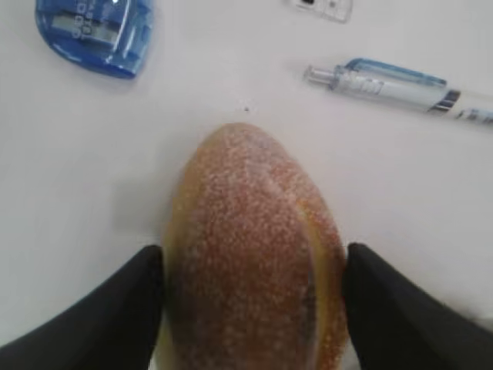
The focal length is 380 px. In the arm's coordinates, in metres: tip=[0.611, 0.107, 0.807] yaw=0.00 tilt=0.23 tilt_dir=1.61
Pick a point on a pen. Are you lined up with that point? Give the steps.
Pen: at (365, 79)
Where the gripper would land: (253, 272)
Offset right in the picture ≈ 0.044 m
Offset up in the picture ≈ 0.065 m
Picture right, in the arm's axes = (cos(yaw), sin(yaw)) = (cos(0.00), sin(0.00)) = (1.000, 0.000)
Picture up, in the arm's axes = (-sin(yaw), cos(yaw)) = (0.000, 1.000)
Move = offset right · picture right + offset up · picture up = 0.044 · (1.000, 0.000) + 0.065 · (0.000, 1.000) = (0.044, 0.065) m
Target = tip + move = (0.611, 0.107) + (0.044, 0.065) = (0.655, 0.172) m
Distance to move = √(0.044² + 0.065²) = 0.078 m
Lined up (within 0.02 m)? 0.078 ≥ 0.02, so no
